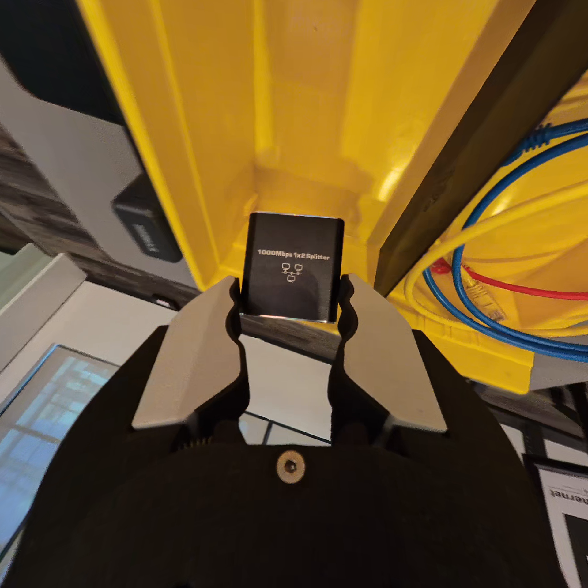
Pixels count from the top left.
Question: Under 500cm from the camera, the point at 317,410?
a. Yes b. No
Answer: a

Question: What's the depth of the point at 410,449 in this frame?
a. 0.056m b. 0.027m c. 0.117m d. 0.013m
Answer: a

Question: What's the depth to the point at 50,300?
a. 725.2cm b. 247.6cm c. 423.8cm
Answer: b

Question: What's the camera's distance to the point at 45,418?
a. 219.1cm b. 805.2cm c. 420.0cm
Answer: a

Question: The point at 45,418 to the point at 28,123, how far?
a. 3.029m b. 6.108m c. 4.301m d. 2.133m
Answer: a

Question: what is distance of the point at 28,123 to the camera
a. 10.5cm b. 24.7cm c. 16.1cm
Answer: b

